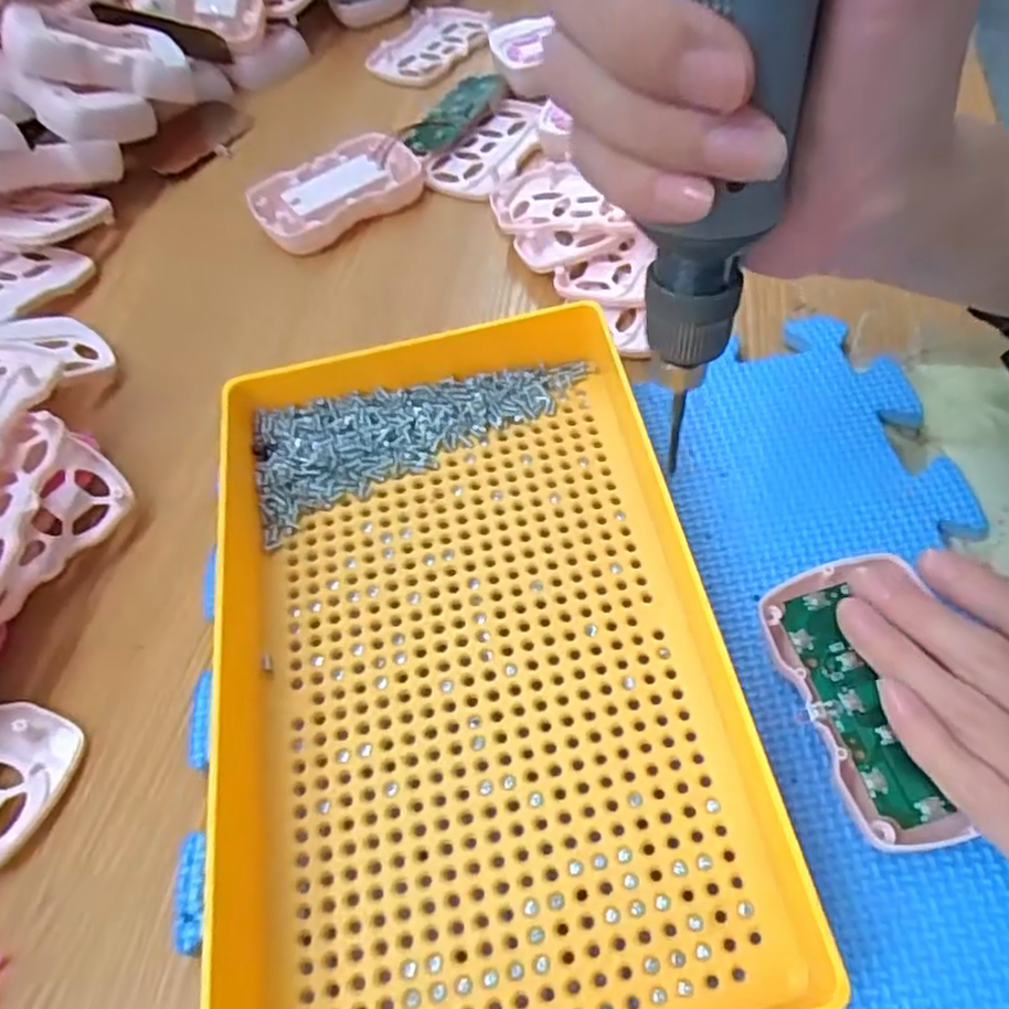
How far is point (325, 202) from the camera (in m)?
0.402
